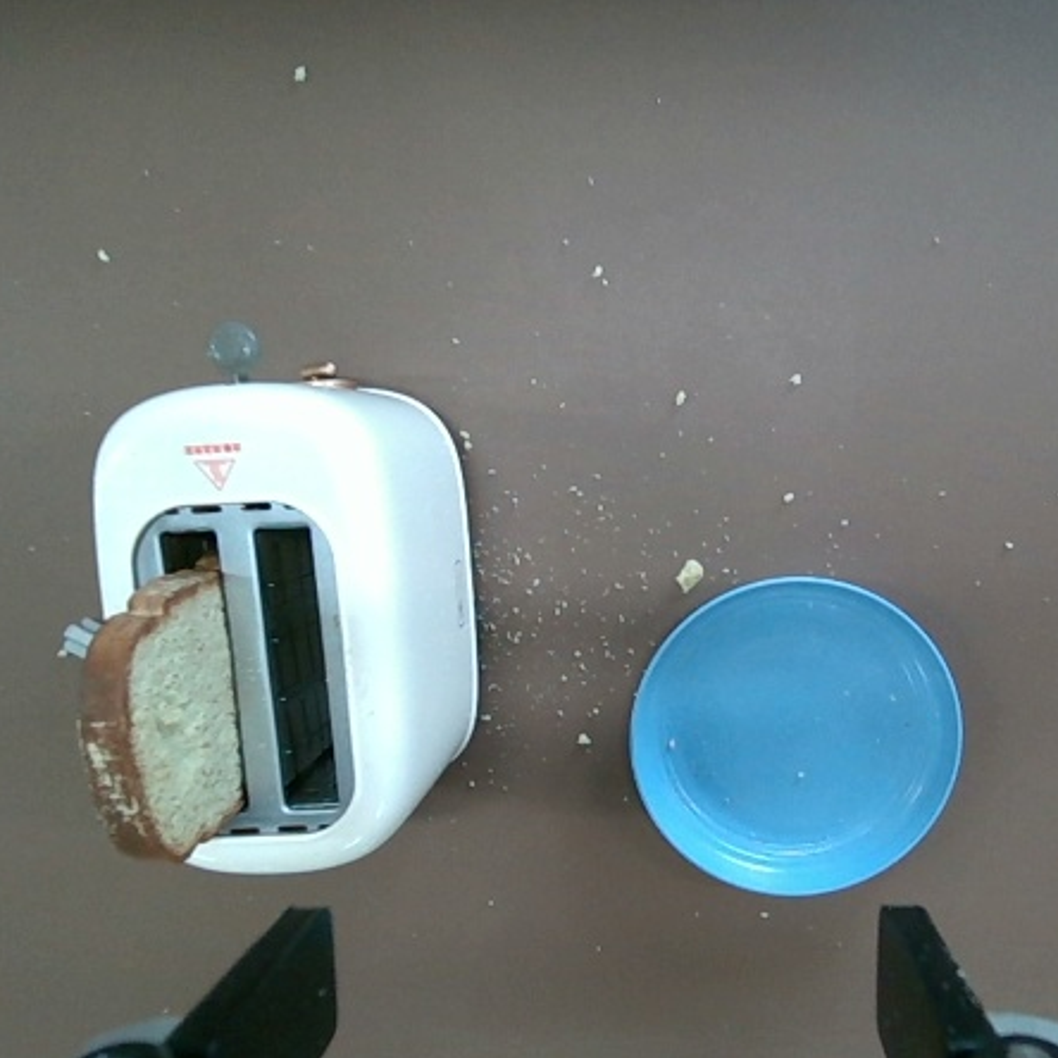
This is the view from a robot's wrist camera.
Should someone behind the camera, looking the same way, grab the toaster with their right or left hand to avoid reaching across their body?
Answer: Left.
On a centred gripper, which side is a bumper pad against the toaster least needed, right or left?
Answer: Right.
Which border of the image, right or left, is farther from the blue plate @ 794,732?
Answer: Left.
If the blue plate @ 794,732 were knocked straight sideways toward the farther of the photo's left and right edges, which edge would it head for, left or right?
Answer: Left.
